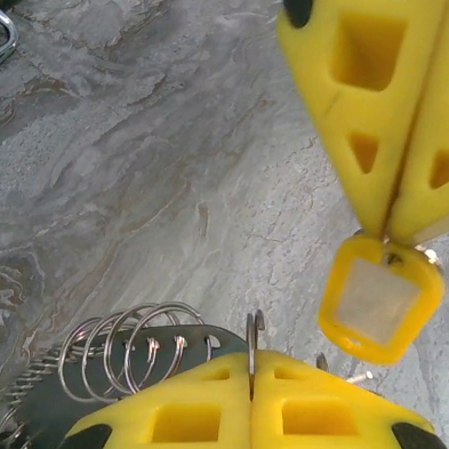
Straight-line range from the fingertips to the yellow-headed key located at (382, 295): 32 millimeters.
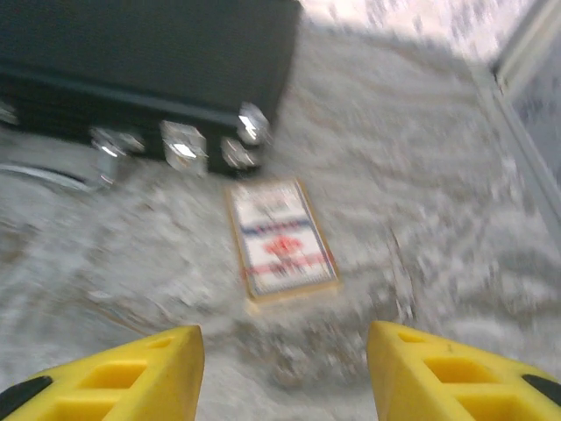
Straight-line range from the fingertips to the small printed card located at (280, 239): 130 millimeters.
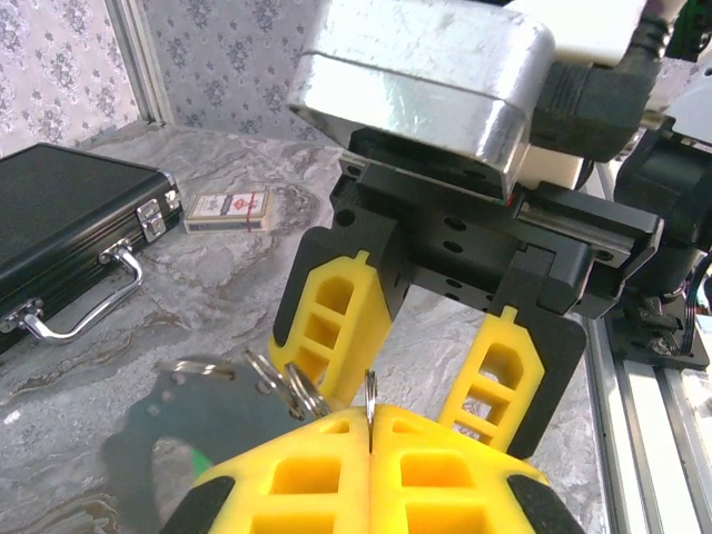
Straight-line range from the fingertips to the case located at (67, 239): 382 millimeters.
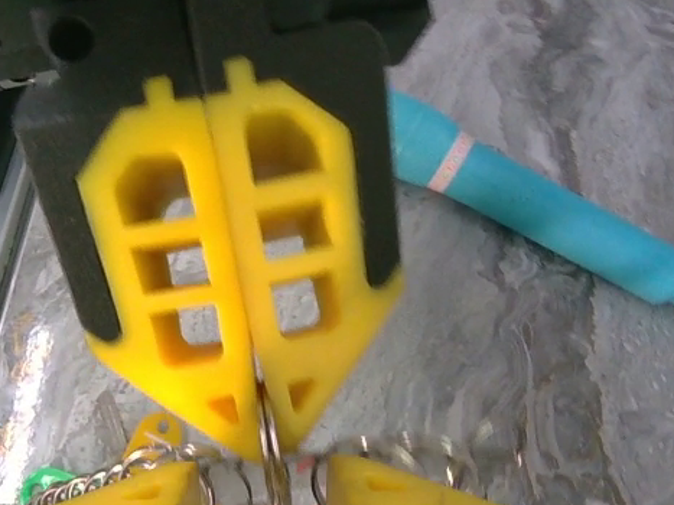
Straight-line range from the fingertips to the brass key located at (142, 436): 176 millimeters.
